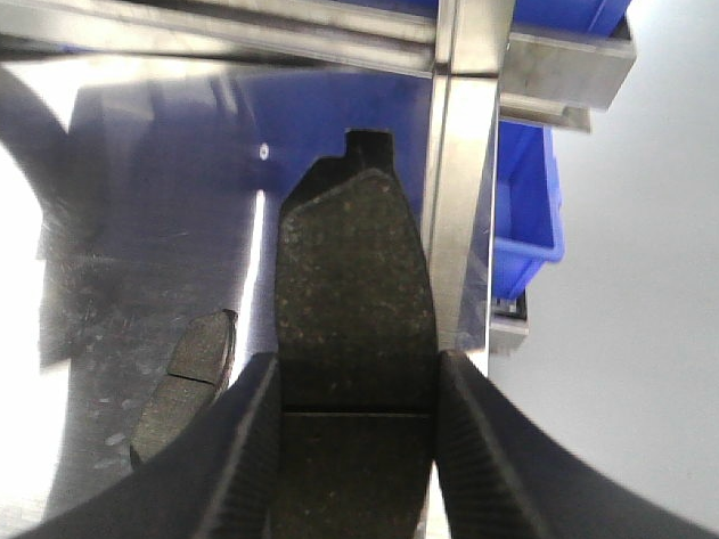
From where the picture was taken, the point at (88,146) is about 49 cm away.
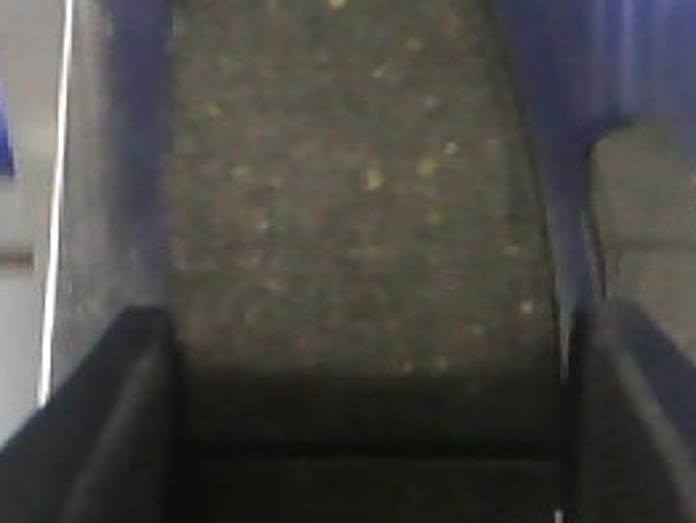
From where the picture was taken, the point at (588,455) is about 11 cm away.
